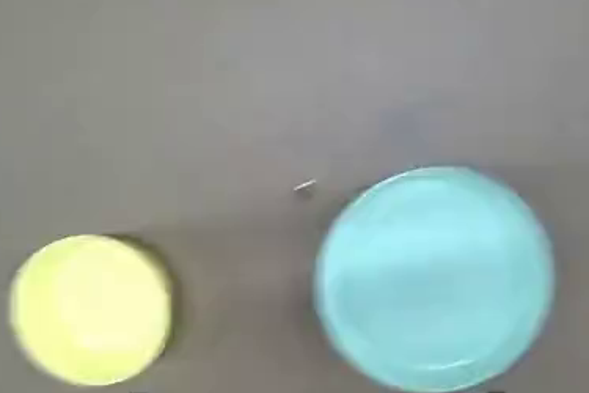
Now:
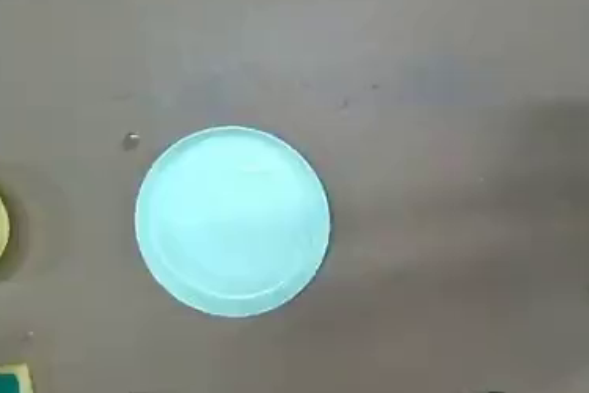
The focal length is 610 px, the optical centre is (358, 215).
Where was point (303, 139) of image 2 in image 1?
[510, 175]
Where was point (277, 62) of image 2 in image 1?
[476, 86]
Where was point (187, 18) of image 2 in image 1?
[369, 42]
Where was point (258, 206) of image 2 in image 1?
[459, 259]
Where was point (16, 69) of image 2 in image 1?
[173, 117]
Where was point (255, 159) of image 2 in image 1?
[454, 203]
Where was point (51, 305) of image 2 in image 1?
[220, 386]
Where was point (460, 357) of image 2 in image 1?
out of view
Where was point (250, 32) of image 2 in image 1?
[444, 53]
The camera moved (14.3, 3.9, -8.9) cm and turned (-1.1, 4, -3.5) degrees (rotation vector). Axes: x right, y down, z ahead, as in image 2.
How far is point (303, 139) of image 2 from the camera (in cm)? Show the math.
Match in image 1: (510, 175)
Lens distortion: small
Corrected for the turn = (510, 175) rotated by (1.1, -4, 3.5) degrees = (468, 172)
Disparity in x = 468 - 303 = 165 px
Pixels from centre = 468 - 358 = 110 px
Depth = (focal length * move right - pixels from centre * move ahead) / disparity = (610 * 14.3 - 110 * (-8.9)) / 165 = (8723 - (-979)) / 165 = 9702 / 165 = 58.8 cm
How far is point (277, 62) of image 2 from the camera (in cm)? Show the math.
Match in image 1: (476, 86)
Lens distortion: small
Corrected for the turn = (476, 86) rotated by (1.1, -4, 3.5) degrees = (441, 81)
Disparity in x = 441 - 277 = 164 px
Pixels from centre = 441 - 358 = 83 px
Depth = (focal length * move right - pixels from centre * move ahead) / disparity = (610 * 14.3 - 83 * (-8.9)) / 164 = (8723 - (-738.7)) / 164 = 9461.7 / 164 = 57.7 cm
